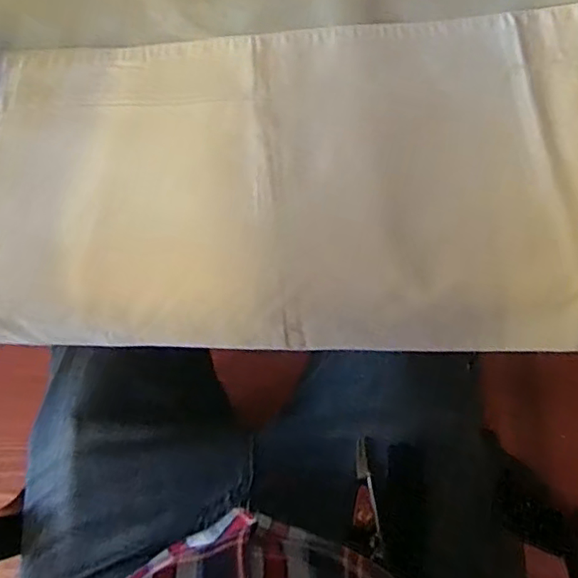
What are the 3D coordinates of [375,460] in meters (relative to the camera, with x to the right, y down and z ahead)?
(0.079, 0.147, 0.546)

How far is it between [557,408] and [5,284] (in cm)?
93.3

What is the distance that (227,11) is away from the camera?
412 millimetres

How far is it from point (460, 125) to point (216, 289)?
8.47 inches

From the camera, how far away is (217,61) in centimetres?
40.1

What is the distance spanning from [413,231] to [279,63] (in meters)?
0.16

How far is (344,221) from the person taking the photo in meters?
0.39

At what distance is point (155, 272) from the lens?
0.39 meters

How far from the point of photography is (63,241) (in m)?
0.39

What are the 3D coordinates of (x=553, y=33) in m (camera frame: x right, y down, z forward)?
(0.208, -0.203, 0.409)

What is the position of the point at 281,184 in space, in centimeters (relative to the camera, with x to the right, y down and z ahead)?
(-0.6, -7.8, 39.1)

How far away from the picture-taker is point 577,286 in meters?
0.39

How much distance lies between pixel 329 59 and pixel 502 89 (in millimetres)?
133

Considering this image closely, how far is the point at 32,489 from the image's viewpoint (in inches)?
22.78

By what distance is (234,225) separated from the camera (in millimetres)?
391

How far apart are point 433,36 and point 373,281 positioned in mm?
201

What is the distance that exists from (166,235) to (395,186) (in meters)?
0.17

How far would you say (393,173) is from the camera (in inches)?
15.53
